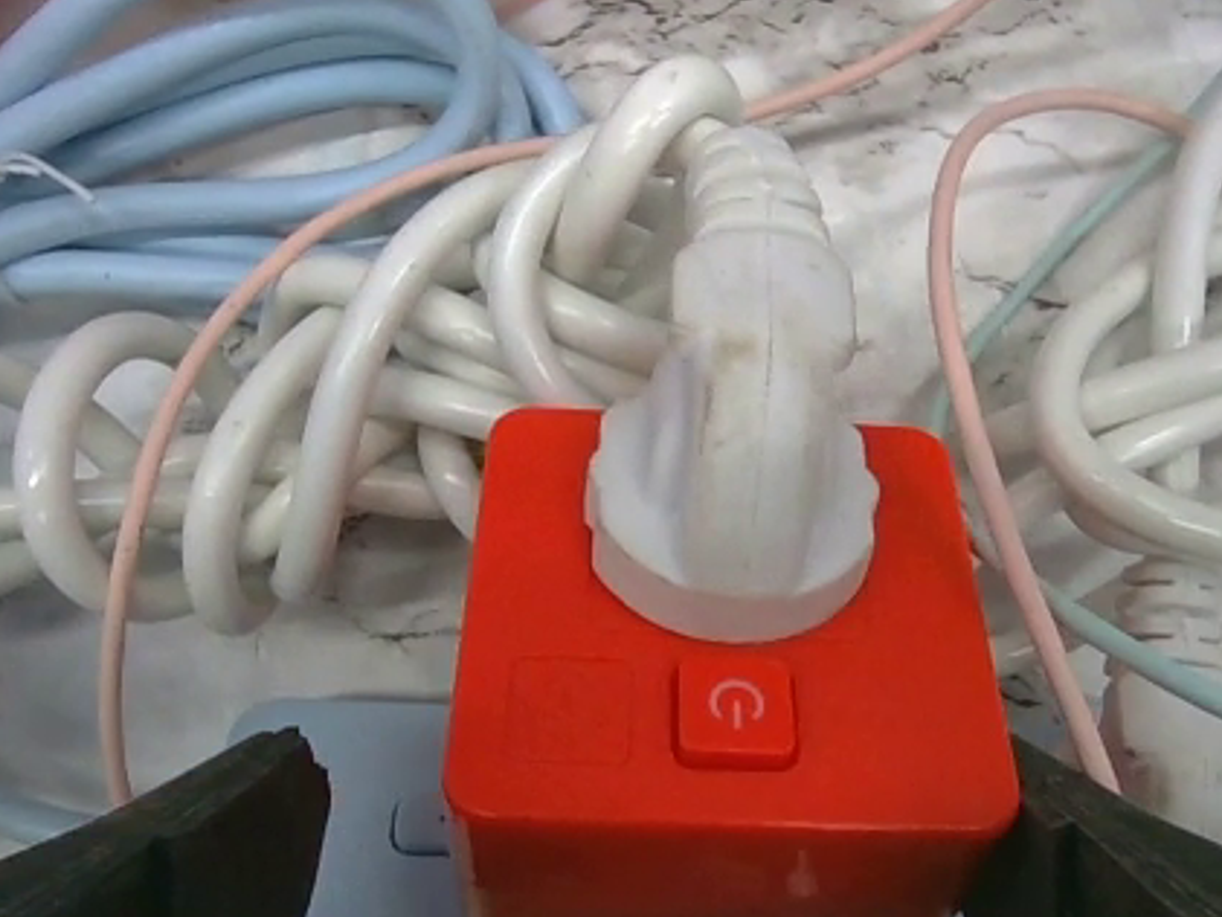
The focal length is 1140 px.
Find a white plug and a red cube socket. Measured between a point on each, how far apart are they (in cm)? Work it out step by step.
White plug: at (732, 488), depth ≈ 10.8 cm
Red cube socket: at (712, 831), depth ≈ 11.0 cm
Difference across the image ≈ 3.3 cm
Depth difference = 11.0 − 10.8 = 0.2 cm
Straight-line distance = √(difference across the image² + depth difference²) = √(3.3² + 0.2²) = 3.3 cm
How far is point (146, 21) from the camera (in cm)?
16.8
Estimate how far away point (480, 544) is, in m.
0.122
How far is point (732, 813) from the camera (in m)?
0.110
